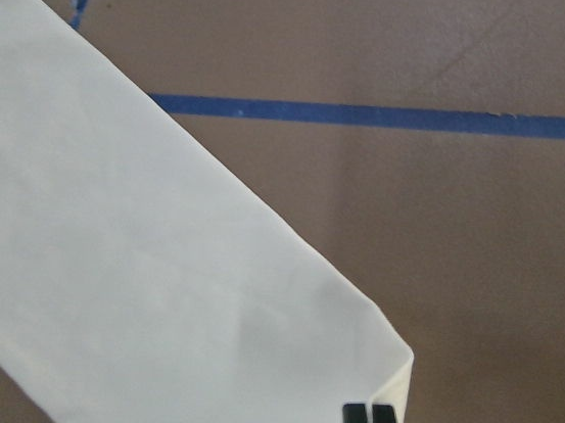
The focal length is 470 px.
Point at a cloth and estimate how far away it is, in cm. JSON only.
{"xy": [161, 299], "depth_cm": 21.2}
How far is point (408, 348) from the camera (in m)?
0.19
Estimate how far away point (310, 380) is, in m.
0.19
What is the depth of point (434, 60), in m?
0.22
